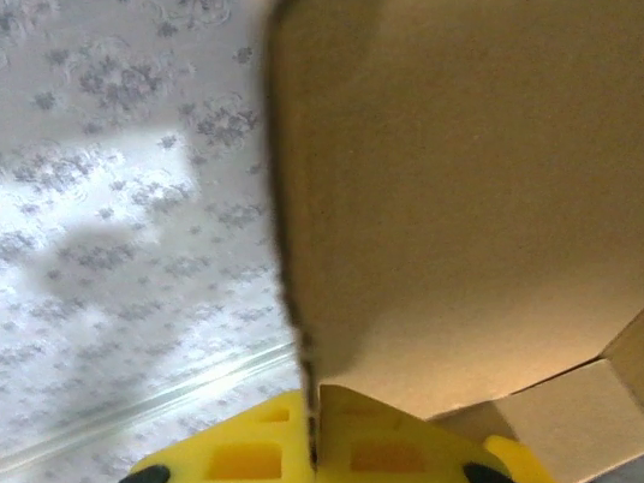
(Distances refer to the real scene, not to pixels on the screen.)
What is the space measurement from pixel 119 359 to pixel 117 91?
40.2cm

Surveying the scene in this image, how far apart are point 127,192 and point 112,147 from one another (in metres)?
0.050

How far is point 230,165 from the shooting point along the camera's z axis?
39.6 cm

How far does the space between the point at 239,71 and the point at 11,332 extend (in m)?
0.345

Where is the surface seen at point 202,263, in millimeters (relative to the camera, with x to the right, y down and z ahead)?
(-127, 24, 497)

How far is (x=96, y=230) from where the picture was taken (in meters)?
0.390

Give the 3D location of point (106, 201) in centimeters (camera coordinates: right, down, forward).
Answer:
(-17.2, -3.2, 36.9)

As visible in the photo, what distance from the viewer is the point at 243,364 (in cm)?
74.9

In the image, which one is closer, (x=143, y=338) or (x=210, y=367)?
(x=143, y=338)

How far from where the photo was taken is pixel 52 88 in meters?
0.279

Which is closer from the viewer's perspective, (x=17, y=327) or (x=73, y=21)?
(x=73, y=21)

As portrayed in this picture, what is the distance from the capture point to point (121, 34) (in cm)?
27.1

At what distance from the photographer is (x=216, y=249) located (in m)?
0.488

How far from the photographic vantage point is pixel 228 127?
364 mm

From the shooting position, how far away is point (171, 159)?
14.33 inches

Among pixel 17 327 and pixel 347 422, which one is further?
pixel 17 327

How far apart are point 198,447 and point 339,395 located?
0.091 ft
